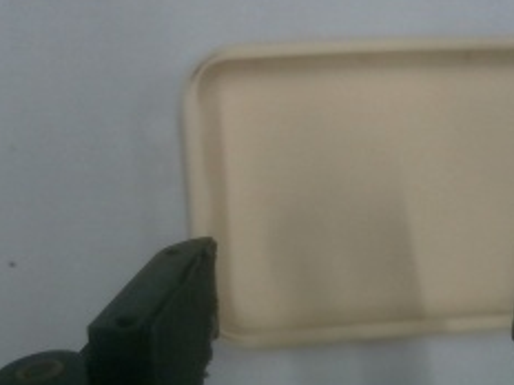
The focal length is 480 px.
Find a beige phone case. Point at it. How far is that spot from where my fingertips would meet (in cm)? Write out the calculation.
Where the fingertips would meet: at (360, 264), depth ≈ 11.2 cm
Beige phone case: at (475, 180), depth ≈ 14.8 cm
Forward = object depth − fingertip depth = 14.8 − 11.2 = 3.6 cm
Right of the fingertips ≈ 3.8 cm
Down from the fingertips ≈ -2.4 cm
Distance = √(forward² + right² + down²) = √(3.6² + 3.8² + (-2.4)²) = 5.8 cm
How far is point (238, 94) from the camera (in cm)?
13.8
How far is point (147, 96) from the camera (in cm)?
13.6
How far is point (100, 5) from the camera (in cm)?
13.3
